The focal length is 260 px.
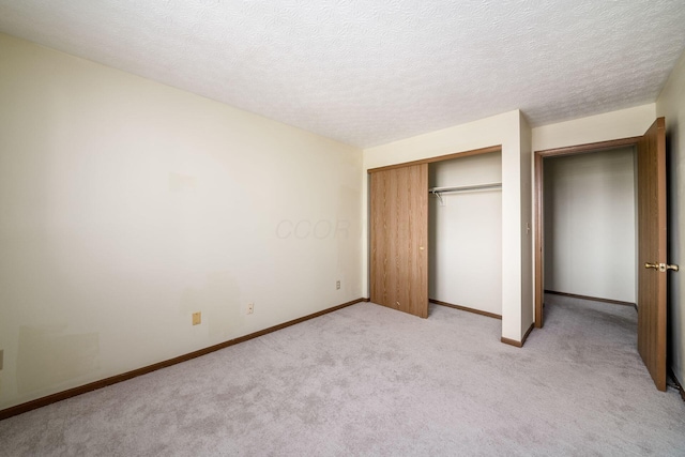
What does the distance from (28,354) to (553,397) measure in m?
3.59

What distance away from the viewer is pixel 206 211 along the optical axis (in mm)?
2494

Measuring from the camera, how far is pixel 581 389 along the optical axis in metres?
1.93

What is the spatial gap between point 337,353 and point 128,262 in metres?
1.94

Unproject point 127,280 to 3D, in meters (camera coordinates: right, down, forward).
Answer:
(-1.71, 0.42, 2.07)

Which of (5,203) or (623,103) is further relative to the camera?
(623,103)

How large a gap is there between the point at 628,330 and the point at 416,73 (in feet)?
12.2

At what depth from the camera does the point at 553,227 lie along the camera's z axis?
14.8ft

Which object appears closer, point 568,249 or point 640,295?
point 640,295

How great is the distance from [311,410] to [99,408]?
4.70ft

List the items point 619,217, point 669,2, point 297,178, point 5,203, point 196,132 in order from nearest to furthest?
point 669,2
point 5,203
point 196,132
point 297,178
point 619,217

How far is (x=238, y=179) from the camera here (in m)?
2.72

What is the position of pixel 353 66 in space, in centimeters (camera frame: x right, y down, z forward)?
(8, -121, 195)

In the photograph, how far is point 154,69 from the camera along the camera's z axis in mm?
2010

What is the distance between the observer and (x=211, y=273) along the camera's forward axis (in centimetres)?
253

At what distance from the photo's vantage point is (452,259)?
3879 millimetres

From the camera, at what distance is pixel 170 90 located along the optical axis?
227 cm

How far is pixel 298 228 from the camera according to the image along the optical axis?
327cm

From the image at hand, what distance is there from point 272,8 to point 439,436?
102 inches

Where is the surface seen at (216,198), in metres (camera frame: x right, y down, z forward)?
(-1.24, -0.30, 2.57)

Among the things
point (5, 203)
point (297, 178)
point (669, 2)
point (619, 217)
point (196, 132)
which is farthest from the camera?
point (619, 217)

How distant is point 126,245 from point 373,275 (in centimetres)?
304

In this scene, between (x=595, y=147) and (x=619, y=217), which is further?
(x=619, y=217)
